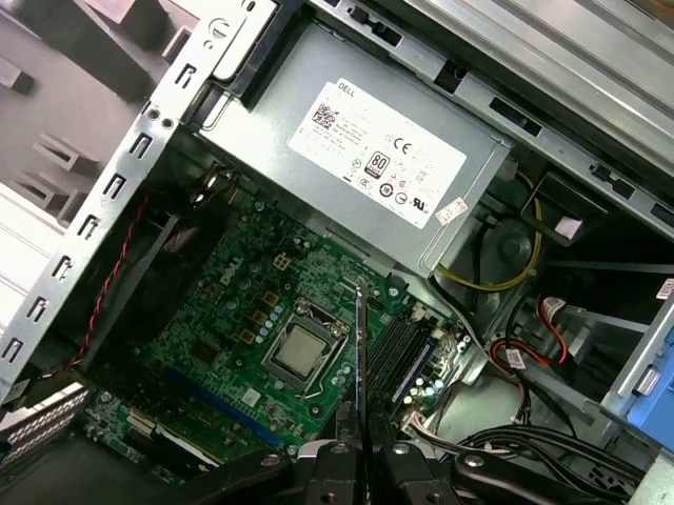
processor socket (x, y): (x=299, y=352)
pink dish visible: no
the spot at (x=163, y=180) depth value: 22.4 centimetres
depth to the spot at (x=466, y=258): 35.6 centimetres
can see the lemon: no
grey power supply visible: yes
